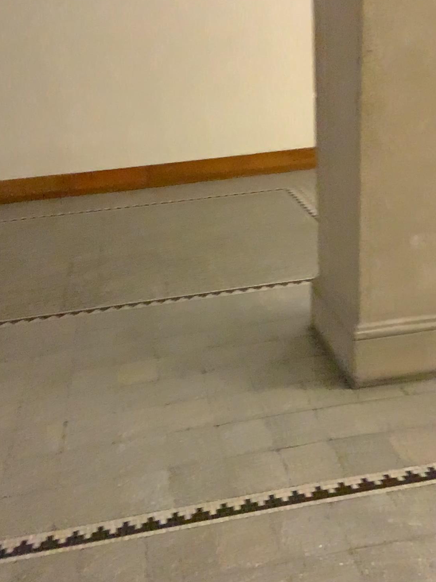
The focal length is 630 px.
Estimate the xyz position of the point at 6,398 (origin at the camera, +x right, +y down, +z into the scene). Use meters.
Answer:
(-0.93, 0.47, 2.84)

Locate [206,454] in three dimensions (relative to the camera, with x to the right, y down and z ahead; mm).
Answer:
(-44, 603, 2383)

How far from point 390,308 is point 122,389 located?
3.98 ft

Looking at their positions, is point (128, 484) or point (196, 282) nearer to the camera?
point (128, 484)

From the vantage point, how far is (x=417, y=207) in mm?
2454

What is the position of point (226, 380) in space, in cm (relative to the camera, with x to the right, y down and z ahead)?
(4, 40, 284)

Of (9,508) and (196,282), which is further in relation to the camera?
(196,282)

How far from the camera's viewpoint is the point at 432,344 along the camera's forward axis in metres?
2.68

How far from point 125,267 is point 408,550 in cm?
273

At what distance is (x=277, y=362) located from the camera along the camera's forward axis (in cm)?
294

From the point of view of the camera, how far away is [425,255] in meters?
2.55

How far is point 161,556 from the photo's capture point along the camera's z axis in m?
1.97

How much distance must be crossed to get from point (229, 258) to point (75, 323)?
3.89 feet

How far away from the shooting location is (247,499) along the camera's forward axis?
2.15 meters

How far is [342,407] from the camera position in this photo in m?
2.58

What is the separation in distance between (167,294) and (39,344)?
0.81m

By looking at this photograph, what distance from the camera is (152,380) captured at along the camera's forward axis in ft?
9.49

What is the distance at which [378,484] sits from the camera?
2163 mm

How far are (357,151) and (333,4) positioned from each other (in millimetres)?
547

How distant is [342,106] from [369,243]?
0.54 meters
